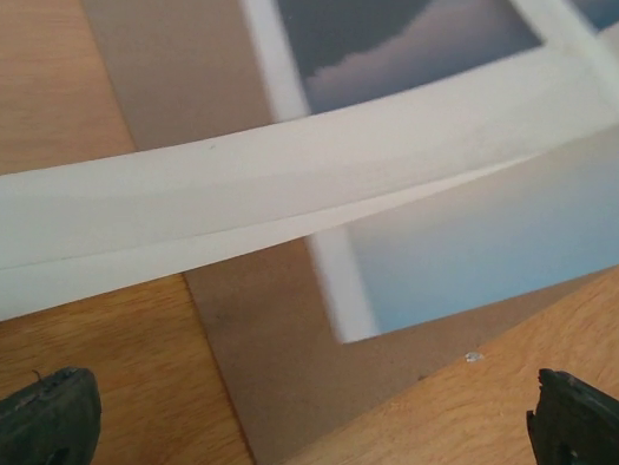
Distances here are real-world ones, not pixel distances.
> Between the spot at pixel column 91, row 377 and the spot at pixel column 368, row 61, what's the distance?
20.3cm
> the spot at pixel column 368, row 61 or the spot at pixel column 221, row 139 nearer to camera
The spot at pixel column 221, row 139
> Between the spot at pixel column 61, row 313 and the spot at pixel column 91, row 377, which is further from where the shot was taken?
The spot at pixel column 61, row 313
